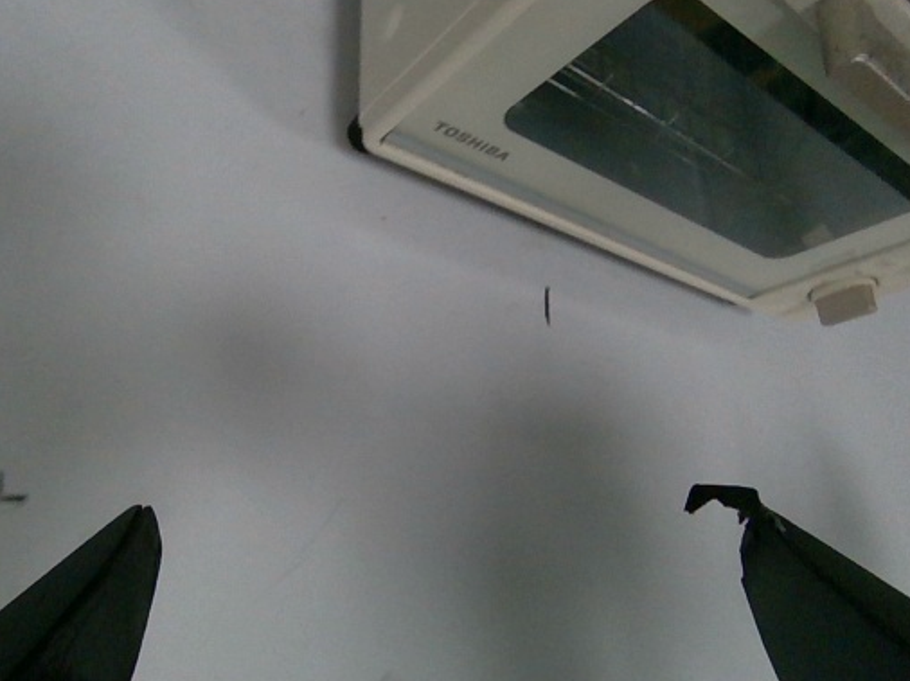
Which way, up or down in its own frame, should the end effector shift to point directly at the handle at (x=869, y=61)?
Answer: up
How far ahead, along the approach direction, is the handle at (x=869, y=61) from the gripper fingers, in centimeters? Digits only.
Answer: 14.3
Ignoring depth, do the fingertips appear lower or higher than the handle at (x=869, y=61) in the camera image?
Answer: lower
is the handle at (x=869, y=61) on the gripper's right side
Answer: yes
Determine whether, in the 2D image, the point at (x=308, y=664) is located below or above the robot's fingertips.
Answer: below
